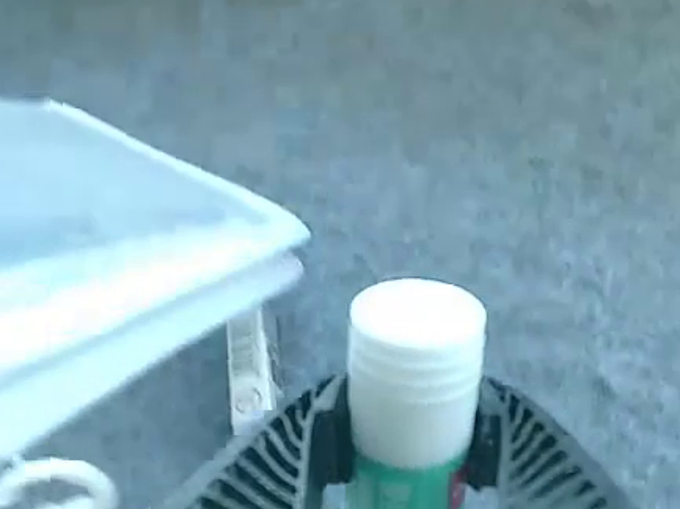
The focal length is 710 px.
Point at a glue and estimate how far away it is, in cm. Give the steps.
Position in the image: (398, 462)
Edges: (356, 455), (464, 461)
Span in the image = sqrt((464 - 356)^2 + (461 - 455)^2) = 108 px
Physical span ≈ 1.8 cm
Depth = focal length * physical span / span in the image = 710 * 1.8 / 108 = 11.8 cm
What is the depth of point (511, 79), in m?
0.348
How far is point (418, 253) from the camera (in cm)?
30.6
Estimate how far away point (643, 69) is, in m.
0.335
